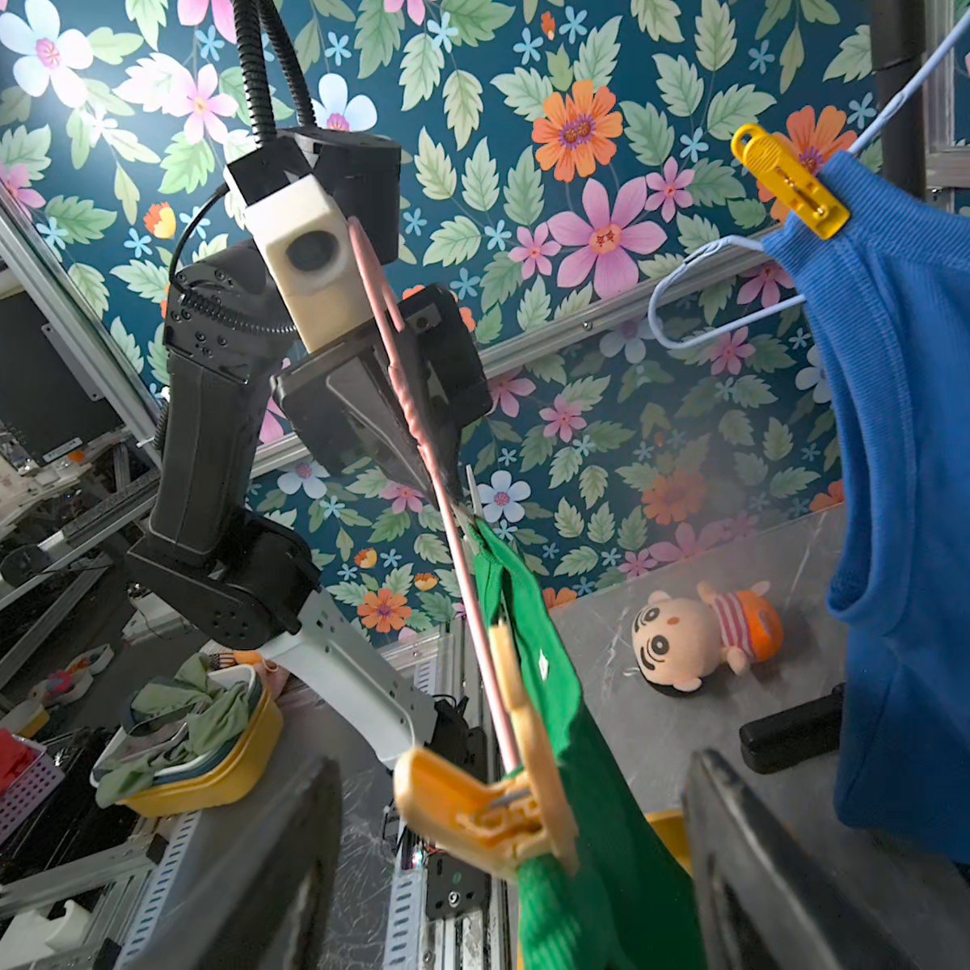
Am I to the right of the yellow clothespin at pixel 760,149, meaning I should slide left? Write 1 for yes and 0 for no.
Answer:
0
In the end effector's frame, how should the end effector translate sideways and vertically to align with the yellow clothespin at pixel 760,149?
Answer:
right by 0.105 meters, then up by 0.099 meters
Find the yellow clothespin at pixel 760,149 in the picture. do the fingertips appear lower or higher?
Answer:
lower
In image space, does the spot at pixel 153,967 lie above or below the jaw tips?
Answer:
below
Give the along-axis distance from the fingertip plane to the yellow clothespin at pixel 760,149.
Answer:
0.192 meters
